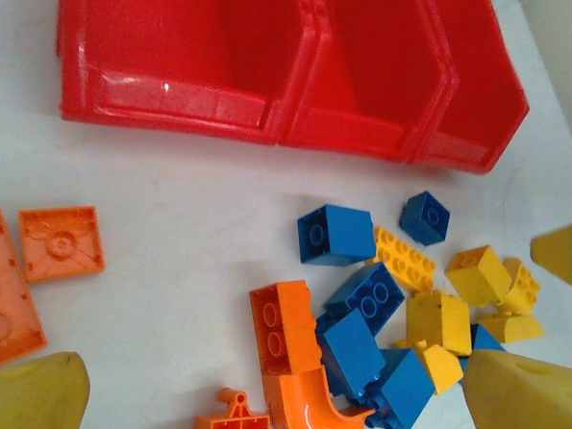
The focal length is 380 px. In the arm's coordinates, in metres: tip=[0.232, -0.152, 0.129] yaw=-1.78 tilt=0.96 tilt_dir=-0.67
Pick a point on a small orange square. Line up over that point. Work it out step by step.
Small orange square: pixel (62, 242)
Where the gripper would land: (150, 375)
Offset right in the image ≈ -0.049 m
Offset up in the image ≈ 0.057 m
Image right, in the arm's axes = (cos(yaw), sin(yaw)) = (cos(-1.78), sin(-1.78)) = (-0.208, -0.978)
Image up, in the arm's axes = (-sin(yaw), cos(yaw)) = (0.978, -0.208)
Move = offset right × image right + offset up × image up = -0.049 × (-0.208, -0.978) + 0.057 × (0.978, -0.208) = (0.066, 0.036) m
Target = tip + move = (0.232, -0.152) + (0.066, 0.036) = (0.298, -0.116) m
Distance to move = √(0.066² + 0.036²) = 0.075 m
Already lined up (within 0.02 m)? 0.075 ≥ 0.02, so no
